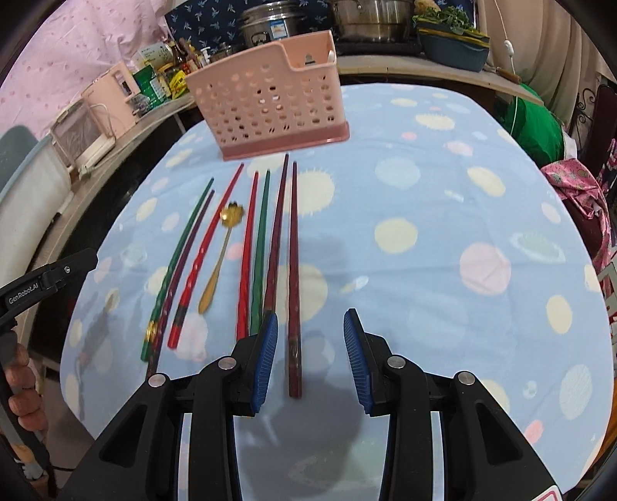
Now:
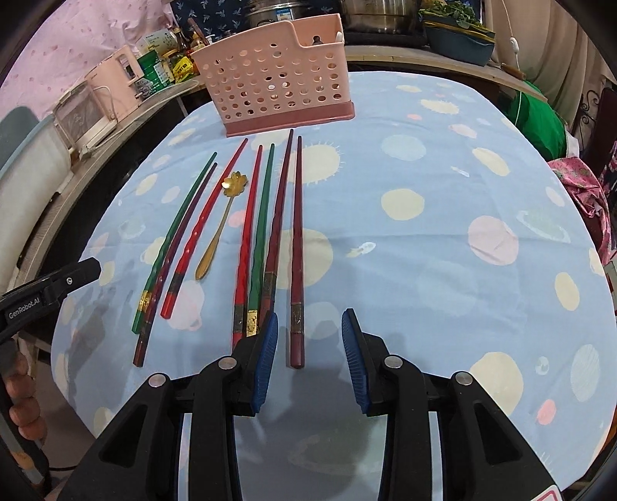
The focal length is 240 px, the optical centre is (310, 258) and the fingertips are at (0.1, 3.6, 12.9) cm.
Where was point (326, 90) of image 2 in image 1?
[320, 112]
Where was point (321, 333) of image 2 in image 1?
[317, 366]
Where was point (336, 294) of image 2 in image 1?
[331, 329]
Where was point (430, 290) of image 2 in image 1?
[422, 324]
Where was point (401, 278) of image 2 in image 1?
[393, 312]
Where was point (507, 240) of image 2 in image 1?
[500, 267]
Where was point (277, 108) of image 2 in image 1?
[272, 132]
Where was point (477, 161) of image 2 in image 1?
[472, 182]
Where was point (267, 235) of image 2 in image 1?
[264, 269]
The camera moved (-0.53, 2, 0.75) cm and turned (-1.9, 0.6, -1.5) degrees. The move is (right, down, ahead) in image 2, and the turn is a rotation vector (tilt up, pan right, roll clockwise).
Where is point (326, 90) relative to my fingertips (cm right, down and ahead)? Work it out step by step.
In image 1: (320, 112)
Lens distortion: too large to triangulate
Estimated depth ≈ 23.3 cm
Right of the camera ≈ 2.0 cm
Down from the camera ≈ -20.1 cm
From the fingertips = (right, down, depth) - fingertips = (2.0, -20.1, 23.3) - (0.1, 3.6, 12.9) = (1.9, -23.7, 10.4) cm
Would closing now pinch that exact spot? no
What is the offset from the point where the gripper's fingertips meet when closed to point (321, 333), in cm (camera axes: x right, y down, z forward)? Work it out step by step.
In image 1: (317, 366)
Lens distortion: too large to triangulate
Estimated depth ≈ 13.6 cm
Right of the camera ≈ 0.7 cm
Down from the camera ≈ 4.4 cm
From the fingertips = (right, down, depth) - fingertips = (0.7, 4.4, 13.6) - (0.1, 3.6, 12.9) = (0.6, 0.8, 0.7) cm
Would closing now pinch that exact spot? yes
